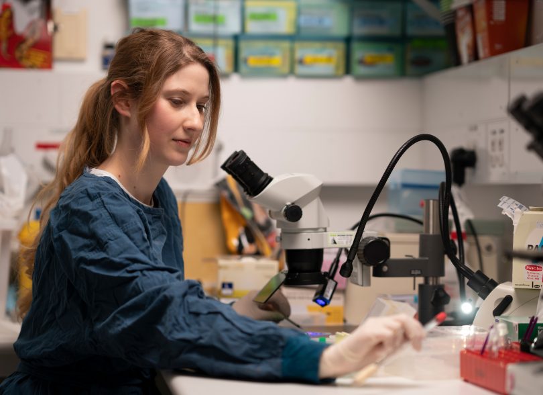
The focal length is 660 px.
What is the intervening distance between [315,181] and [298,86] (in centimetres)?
174

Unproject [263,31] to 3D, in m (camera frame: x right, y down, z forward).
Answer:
(-0.04, -0.81, 3.21)

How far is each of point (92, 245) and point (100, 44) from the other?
2.19 meters

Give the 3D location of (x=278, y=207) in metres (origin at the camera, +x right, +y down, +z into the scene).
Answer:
(0.02, 0.02, 1.59)

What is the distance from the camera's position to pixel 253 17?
3188 millimetres

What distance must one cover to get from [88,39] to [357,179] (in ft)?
4.93

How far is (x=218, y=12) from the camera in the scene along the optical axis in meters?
3.16

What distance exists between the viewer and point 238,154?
1542 mm

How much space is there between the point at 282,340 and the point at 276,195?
46cm

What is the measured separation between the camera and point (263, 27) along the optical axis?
3203 millimetres

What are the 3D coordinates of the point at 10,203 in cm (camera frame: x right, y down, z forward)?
(-100, 2, 252)

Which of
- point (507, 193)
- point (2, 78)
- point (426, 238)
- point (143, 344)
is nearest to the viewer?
point (143, 344)

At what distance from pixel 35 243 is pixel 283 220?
0.66m

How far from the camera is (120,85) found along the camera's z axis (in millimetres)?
1569

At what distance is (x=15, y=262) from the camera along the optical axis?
8.46ft

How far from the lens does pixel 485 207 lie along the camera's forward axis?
2.74 meters

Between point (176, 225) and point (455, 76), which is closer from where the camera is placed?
point (176, 225)

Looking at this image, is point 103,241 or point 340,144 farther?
point 340,144

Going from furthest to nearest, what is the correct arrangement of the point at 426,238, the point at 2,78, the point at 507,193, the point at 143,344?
the point at 2,78, the point at 507,193, the point at 426,238, the point at 143,344

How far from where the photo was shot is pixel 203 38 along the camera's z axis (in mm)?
3193

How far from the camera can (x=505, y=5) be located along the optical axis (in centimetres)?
251

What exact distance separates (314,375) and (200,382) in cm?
21

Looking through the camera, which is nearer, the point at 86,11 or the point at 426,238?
the point at 426,238
